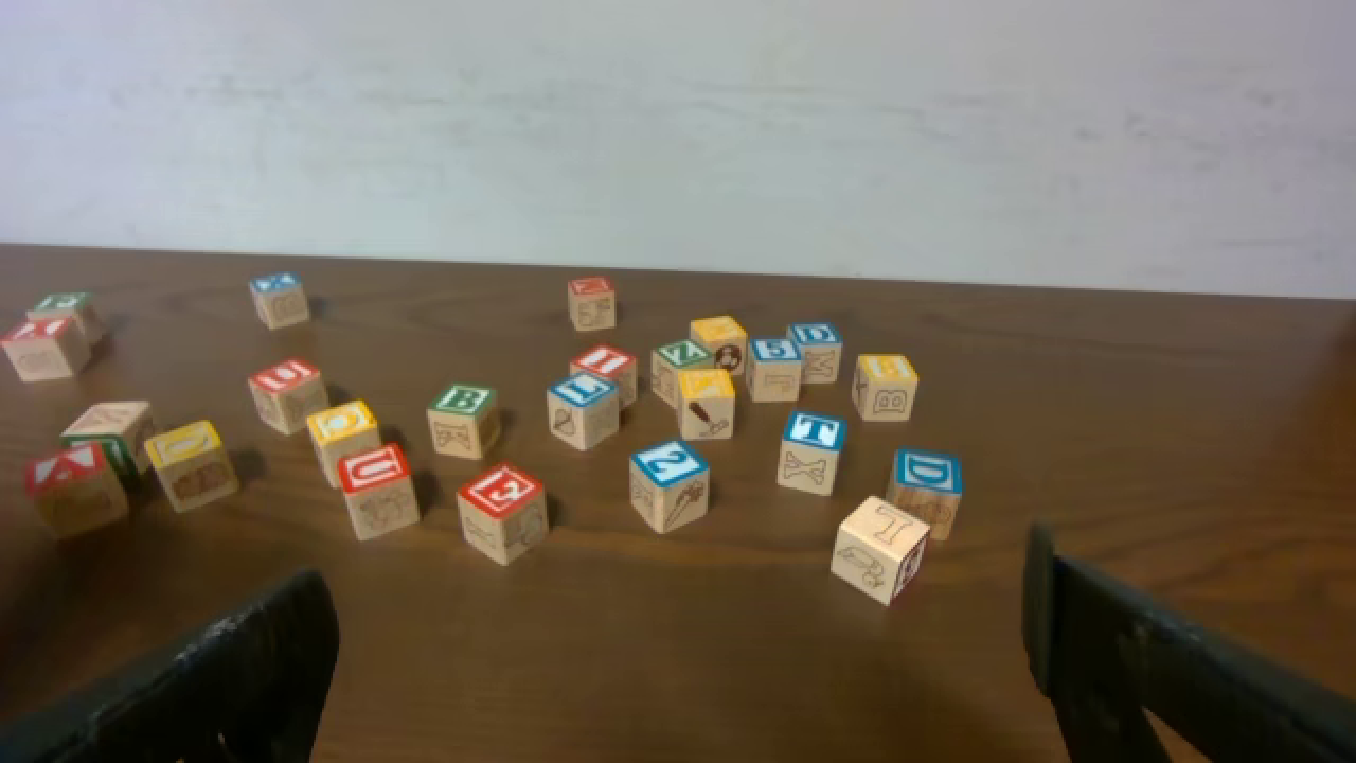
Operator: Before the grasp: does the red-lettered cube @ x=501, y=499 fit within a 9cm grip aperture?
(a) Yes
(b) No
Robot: (a)
